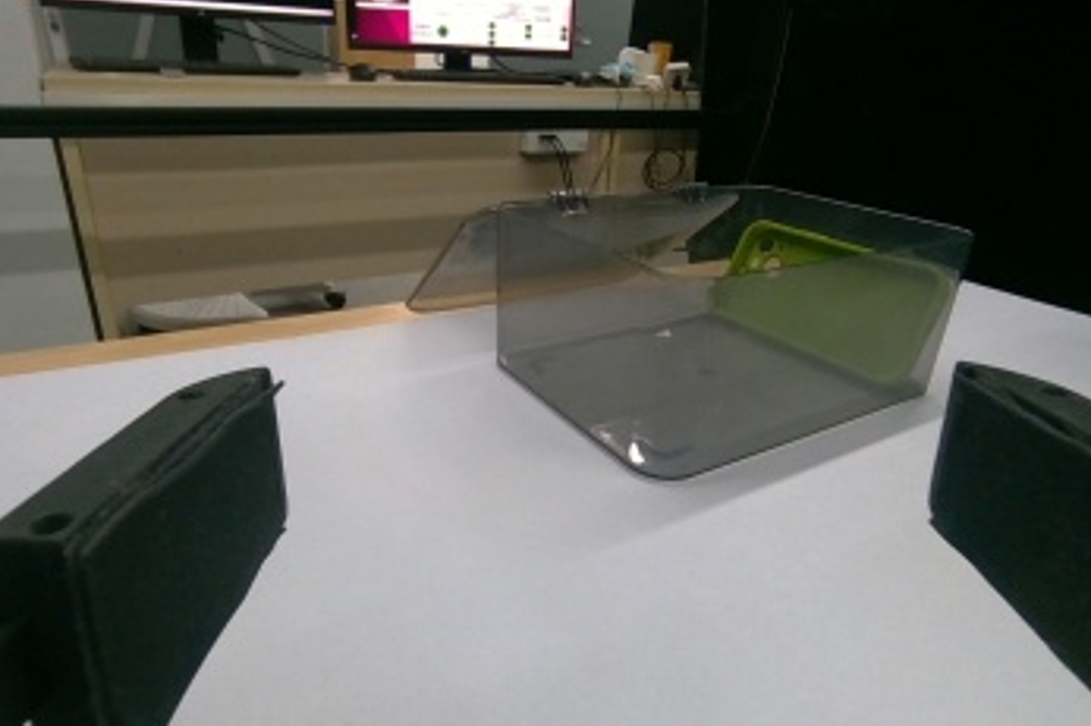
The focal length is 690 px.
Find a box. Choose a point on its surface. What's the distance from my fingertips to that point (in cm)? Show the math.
Where the fingertips would meet: at (593, 394), depth ≈ 11.4 cm
Box: at (721, 312), depth ≈ 28.4 cm
Ahead = object depth - fingertip depth = 28.4 - 11.4 = 17.0 cm
Right of the fingertips ≈ 6.8 cm
Down from the fingertips ≈ -2.3 cm
Straight-line distance = sqrt(ahead^2 + right^2 + down^2) = sqrt(17.0^2 + 6.8^2 + (-2.3)^2) = 18.5 cm
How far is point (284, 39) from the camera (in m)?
1.899
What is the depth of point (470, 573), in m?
0.252
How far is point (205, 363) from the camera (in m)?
0.409
